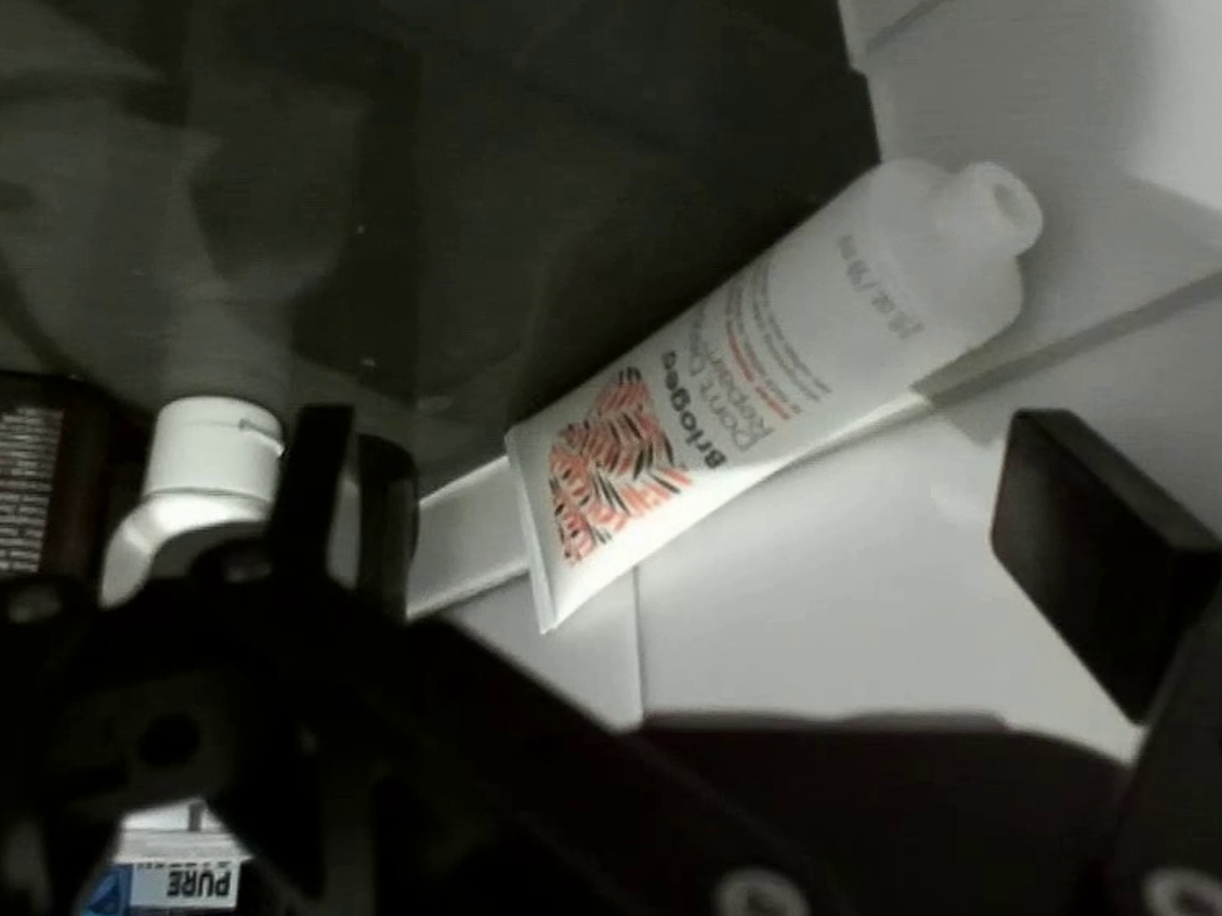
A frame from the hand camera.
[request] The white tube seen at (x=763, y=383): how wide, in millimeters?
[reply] Close to 31 mm.
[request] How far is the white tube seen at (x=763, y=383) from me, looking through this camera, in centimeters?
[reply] Approximately 18.7 cm.
